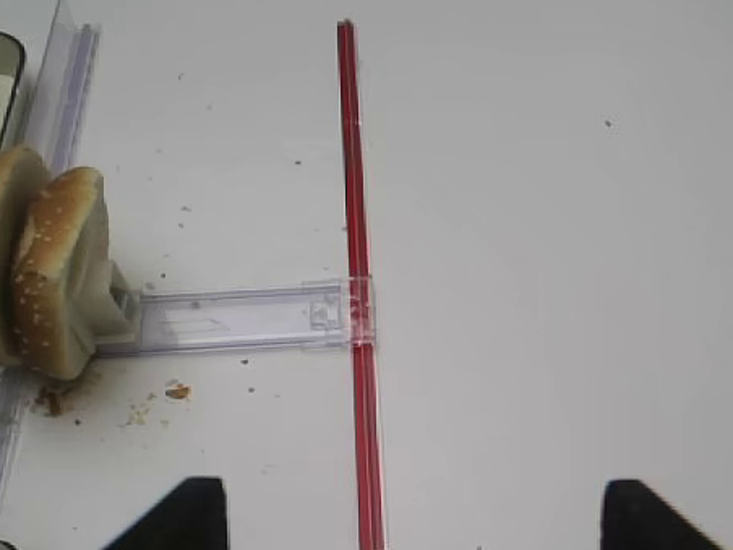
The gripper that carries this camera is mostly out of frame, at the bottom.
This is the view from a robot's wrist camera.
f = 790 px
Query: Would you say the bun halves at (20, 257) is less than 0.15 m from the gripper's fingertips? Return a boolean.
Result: False
